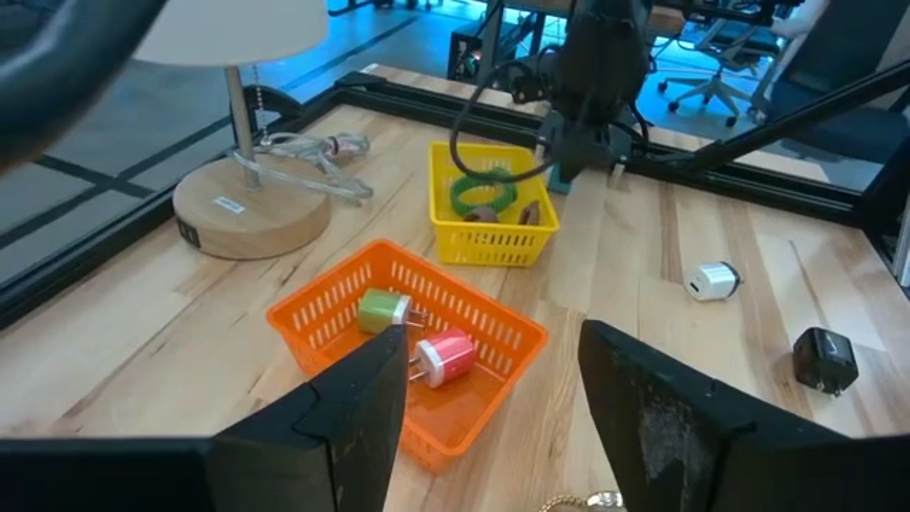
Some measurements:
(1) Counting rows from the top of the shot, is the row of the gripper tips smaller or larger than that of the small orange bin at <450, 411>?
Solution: smaller
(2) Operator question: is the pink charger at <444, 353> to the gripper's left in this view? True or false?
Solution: true
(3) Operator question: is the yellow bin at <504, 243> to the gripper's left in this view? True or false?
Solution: false
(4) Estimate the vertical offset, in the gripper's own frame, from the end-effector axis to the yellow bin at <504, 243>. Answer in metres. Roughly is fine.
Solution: 0.07 down
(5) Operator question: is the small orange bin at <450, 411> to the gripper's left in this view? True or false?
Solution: true
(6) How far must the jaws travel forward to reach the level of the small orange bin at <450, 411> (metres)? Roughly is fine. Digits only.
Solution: 0.17
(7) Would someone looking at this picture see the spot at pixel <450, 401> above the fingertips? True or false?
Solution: false
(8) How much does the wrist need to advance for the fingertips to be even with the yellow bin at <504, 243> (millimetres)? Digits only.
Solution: 303
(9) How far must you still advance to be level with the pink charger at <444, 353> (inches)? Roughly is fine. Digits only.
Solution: 7
